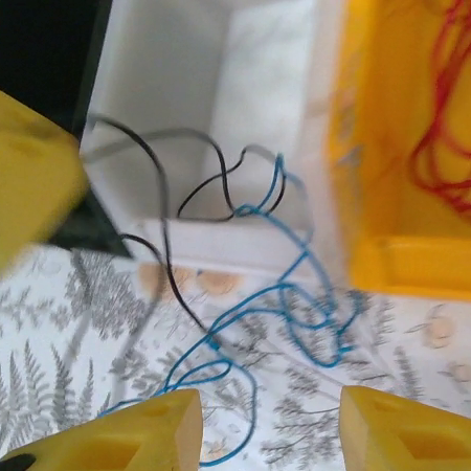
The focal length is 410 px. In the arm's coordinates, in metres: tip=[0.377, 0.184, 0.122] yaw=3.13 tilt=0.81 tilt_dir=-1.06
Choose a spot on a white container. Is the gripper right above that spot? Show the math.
White container: at (240, 72)
Going straight down, the gripper lands at: (378, 377)
Gap right in the image ≈ -0.067 m
Gap up in the image ≈ 0.179 m
Image right, in the arm's axes = (cos(yaw), sin(yaw)) = (cos(3.13), sin(3.13)) = (-1.000, 0.012)
Image up, in the arm's axes = (-sin(yaw), cos(yaw)) = (-0.012, -1.000)
Move = gap right × image right + gap up × image up = -0.067 × (-1.000, 0.012) + 0.179 × (-0.012, -1.000) = (0.065, -0.180) m
Goal = tip + move = (0.377, 0.184) + (0.065, -0.180) = (0.442, 0.004) m
Distance to move = √(0.065² + (-0.180)²) = 0.191 m
Lined up (within 0.02 m)? 0.191 ≥ 0.02, so no
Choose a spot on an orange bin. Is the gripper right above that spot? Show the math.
Orange bin: at (412, 245)
Going straight down, the gripper lands at: (378, 377)
Gap right in the image ≈ 0.027 m
Gap up in the image ≈ 0.048 m
Image right, in the arm's axes = (cos(yaw), sin(yaw)) = (cos(3.13), sin(3.13)) = (-1.000, 0.012)
Image up, in the arm's axes = (-sin(yaw), cos(yaw)) = (-0.012, -1.000)
Move = gap right × image right + gap up × image up = 0.027 × (-1.000, 0.012) + 0.048 × (-0.012, -1.000) = (-0.028, -0.048) m
Goal = tip + move = (0.377, 0.184) + (-0.028, -0.048) = (0.349, 0.136) m
Distance to move = √((-0.028)² + (-0.048)²) = 0.056 m
Lined up (within 0.02 m)? 0.056 ≥ 0.02, so no
